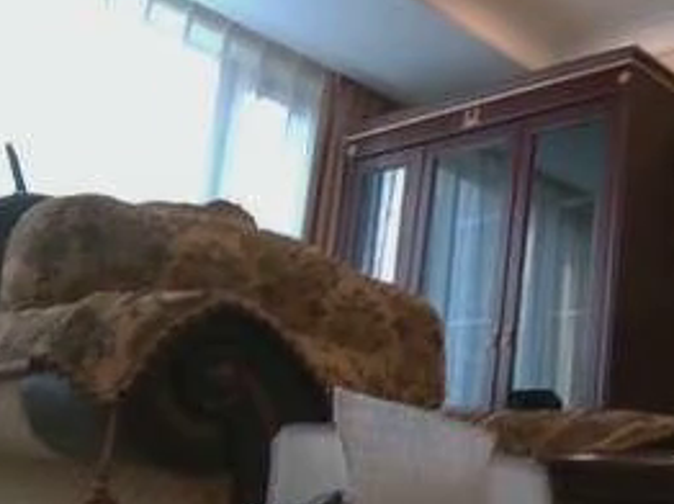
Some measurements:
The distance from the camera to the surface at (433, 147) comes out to 4.19 meters.
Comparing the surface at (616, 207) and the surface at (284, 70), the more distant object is the surface at (284, 70).
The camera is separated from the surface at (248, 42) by 4.48 meters.
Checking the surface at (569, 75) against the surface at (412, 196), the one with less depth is the surface at (569, 75).
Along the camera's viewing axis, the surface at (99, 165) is 4.03 meters out.
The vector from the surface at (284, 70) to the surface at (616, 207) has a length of 1.83 meters.
